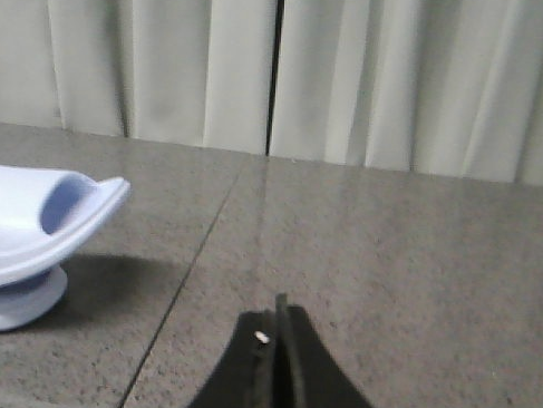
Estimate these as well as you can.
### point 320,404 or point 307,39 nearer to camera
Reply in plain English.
Looking at point 320,404 and point 307,39, what sits nearer the lens is point 320,404.

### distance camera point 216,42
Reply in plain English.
Relative to the camera, point 216,42 sits at a depth of 695 mm.

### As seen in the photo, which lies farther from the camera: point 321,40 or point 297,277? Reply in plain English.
Of point 321,40 and point 297,277, the more remote from the camera is point 321,40.

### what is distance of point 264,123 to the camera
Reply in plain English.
Along the camera's viewing axis, point 264,123 is 732 mm out.

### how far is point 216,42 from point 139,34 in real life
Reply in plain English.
The actual distance between point 139,34 and point 216,42 is close to 98 mm.

